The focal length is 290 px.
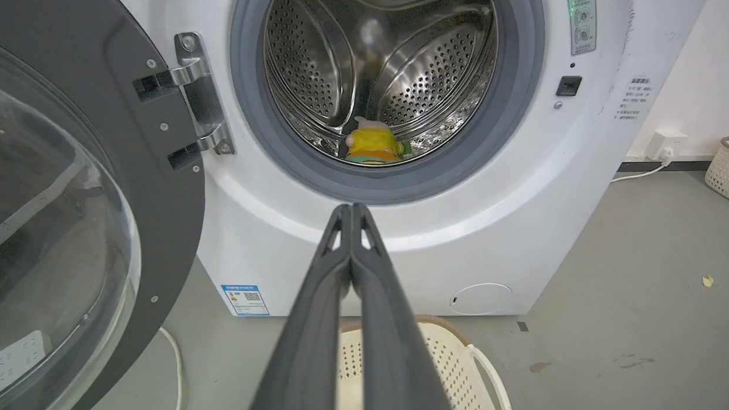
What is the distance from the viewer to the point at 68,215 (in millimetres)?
225

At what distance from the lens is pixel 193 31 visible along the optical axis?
0.914 feet

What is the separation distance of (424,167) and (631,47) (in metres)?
0.258

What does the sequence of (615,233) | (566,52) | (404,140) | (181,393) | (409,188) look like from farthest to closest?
(615,233) → (404,140) → (181,393) → (409,188) → (566,52)

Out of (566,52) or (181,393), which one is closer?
(566,52)

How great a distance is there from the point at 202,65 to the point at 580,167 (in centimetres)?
46.5

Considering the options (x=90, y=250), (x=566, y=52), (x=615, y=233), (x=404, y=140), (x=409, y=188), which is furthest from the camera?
(x=615, y=233)

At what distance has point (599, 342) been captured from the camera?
22.68 inches

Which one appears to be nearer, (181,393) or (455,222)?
(455,222)

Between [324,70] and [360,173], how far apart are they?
0.341 m

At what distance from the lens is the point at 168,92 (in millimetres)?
266

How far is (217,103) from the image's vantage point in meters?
0.323

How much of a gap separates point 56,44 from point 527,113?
44.7 centimetres

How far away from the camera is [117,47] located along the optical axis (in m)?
0.216

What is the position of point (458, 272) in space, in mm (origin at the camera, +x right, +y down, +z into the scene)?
(157, 116, 497)

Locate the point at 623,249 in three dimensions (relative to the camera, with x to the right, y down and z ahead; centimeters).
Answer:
(68.1, 11.7, 75.3)

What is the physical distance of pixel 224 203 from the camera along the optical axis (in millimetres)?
398

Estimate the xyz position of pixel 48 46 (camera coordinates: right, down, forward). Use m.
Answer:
(-0.227, -0.113, 0.180)

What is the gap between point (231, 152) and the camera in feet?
1.201

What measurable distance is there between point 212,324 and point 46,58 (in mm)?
577

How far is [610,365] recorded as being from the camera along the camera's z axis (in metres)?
0.542

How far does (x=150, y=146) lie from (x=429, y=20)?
0.587 meters

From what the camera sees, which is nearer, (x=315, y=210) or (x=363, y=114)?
(x=315, y=210)
